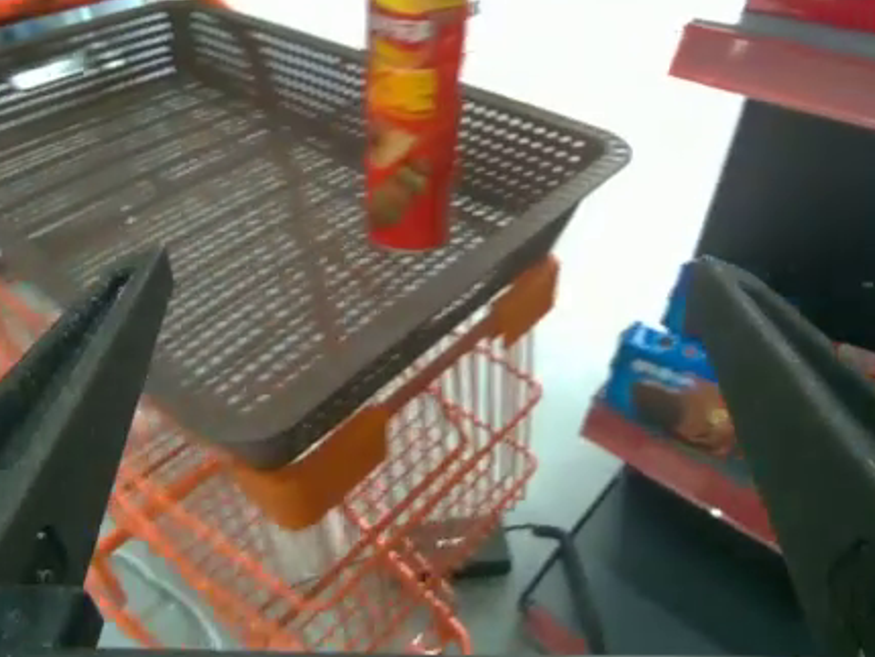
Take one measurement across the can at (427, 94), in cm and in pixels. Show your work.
Real size ≈ 5.7 cm
Edge pixels: (367, 94), (460, 94)
Size in the image = 460 - 367 = 93 px
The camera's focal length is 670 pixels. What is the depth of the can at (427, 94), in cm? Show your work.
Distance = focal length * real size / size in the image = 670 * 5.7 / 93 = 41.1 cm
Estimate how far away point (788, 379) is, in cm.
9.8
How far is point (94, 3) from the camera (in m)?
0.629
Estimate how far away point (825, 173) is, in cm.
63.6
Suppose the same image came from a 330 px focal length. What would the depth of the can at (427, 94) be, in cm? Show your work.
Distance = focal length * real size / size in the image = 330 * 5.7 / 93 = 20.2 cm
